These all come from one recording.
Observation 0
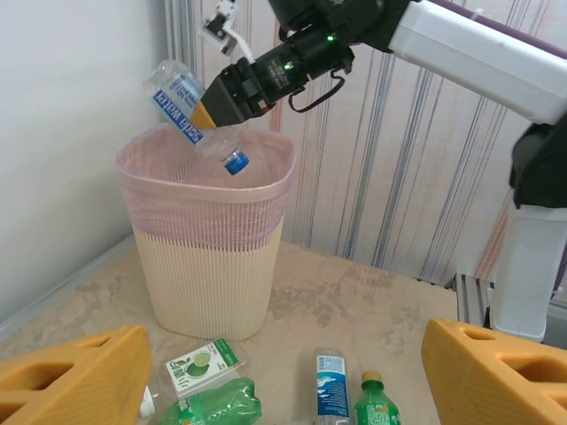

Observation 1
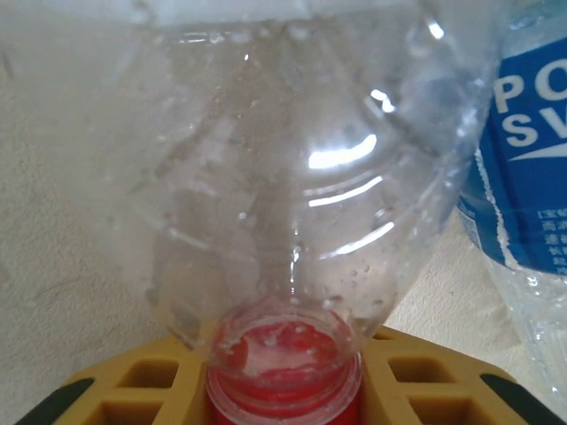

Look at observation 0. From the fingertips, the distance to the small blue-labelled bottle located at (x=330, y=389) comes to 42.7 cm.
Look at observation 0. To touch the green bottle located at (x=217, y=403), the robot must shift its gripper 8.2 cm to the left, 34.0 cm down and 21.4 cm forward.
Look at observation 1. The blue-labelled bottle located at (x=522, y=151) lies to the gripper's right.
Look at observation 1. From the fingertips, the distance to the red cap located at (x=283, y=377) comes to 3.1 cm.
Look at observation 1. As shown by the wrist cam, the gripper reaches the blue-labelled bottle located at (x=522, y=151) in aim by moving up.
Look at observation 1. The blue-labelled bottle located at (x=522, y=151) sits 5.9 cm from the camera.
